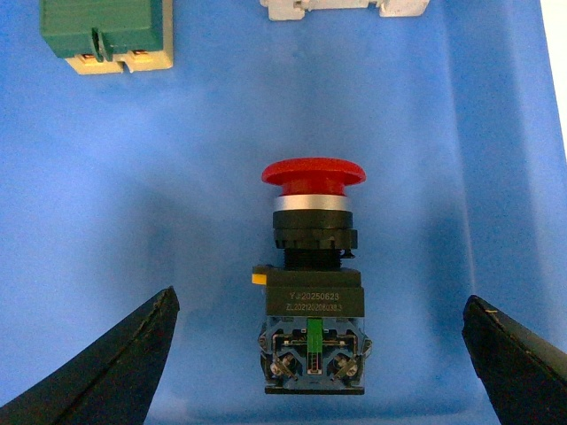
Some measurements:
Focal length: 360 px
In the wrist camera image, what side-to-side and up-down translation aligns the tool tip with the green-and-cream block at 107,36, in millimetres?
left by 76 millimeters, up by 62 millimeters
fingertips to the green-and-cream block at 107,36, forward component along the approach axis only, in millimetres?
roughly 74 millimeters
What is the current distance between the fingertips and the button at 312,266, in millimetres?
roughly 18 millimeters
